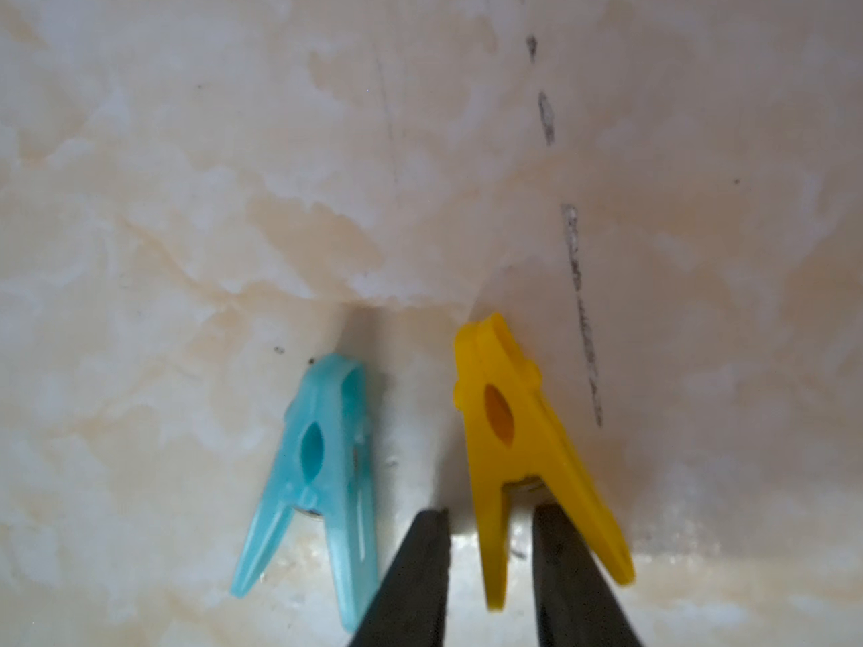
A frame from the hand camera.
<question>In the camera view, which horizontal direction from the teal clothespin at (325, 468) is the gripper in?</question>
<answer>right</answer>
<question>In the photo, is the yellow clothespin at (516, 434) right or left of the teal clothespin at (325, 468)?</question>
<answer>right</answer>
